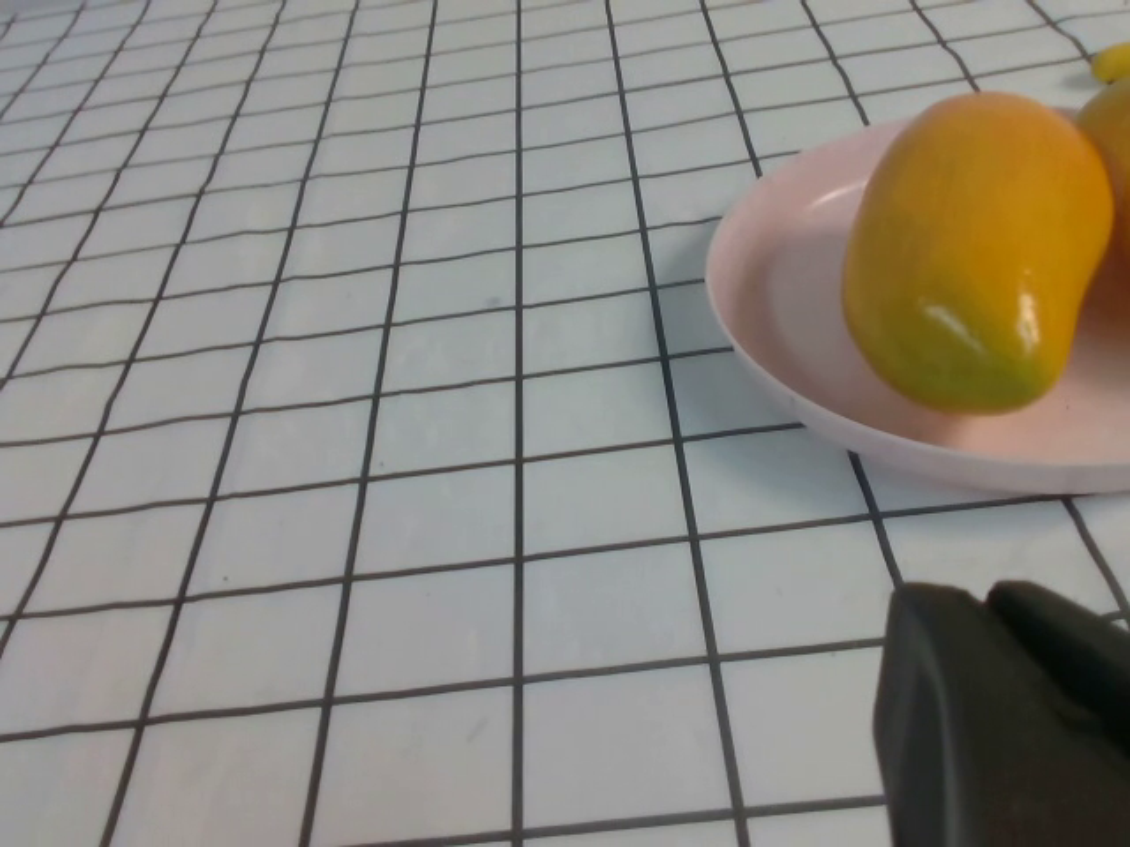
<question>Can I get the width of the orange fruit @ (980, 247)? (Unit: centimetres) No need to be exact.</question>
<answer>6 cm</answer>
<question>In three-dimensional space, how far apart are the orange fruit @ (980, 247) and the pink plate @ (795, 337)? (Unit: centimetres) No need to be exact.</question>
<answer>8 cm</answer>
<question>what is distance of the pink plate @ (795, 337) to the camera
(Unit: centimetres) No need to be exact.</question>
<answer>33 cm</answer>
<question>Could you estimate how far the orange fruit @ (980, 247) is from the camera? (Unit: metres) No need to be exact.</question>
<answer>0.26 m</answer>
